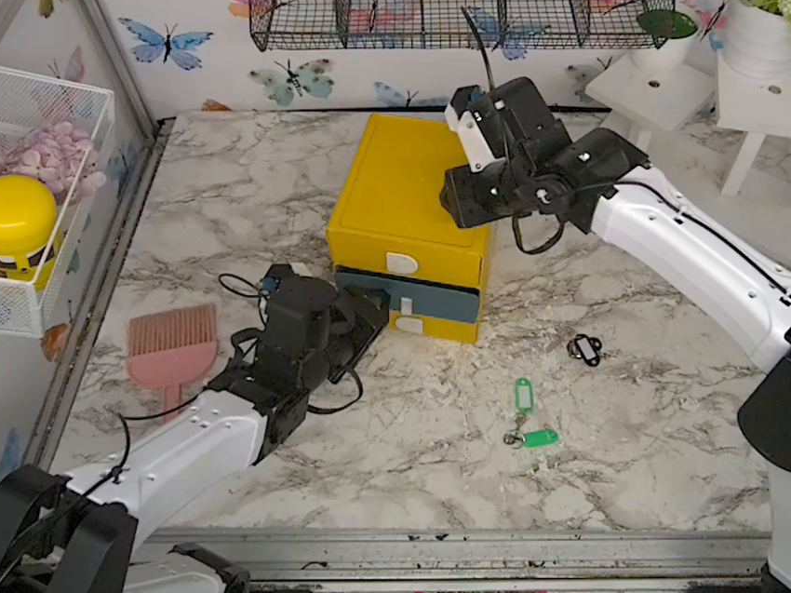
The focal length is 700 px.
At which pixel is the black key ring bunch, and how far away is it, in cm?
(585, 347), 96.3 cm
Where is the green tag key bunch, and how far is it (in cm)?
(525, 390), 92.8 cm
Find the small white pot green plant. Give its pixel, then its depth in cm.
(666, 33), 104.1 cm
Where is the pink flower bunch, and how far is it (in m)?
(58, 155), 0.701 m
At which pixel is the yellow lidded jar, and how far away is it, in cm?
(11, 219), 64.6 cm
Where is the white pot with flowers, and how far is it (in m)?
(783, 18), 0.864 m
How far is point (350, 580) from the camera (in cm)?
80.2
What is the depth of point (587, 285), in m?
1.034
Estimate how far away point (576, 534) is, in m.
0.834
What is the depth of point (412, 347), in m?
0.965
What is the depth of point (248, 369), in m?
0.690
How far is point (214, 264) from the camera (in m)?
1.060
